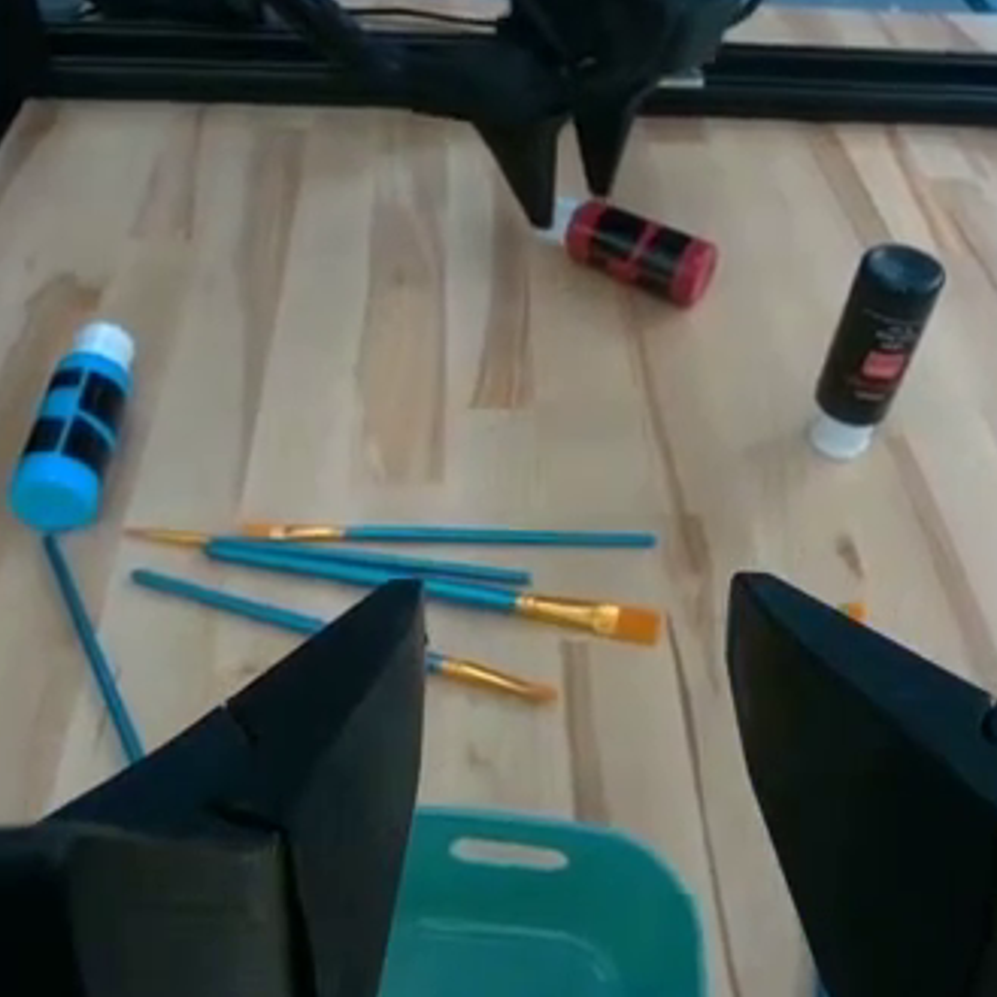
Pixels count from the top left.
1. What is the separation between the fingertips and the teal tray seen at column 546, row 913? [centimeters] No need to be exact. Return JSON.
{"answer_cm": 22}
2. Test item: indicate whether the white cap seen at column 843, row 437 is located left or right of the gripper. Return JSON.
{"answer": "right"}
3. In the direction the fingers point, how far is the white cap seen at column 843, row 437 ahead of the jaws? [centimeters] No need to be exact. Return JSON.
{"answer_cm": 33}
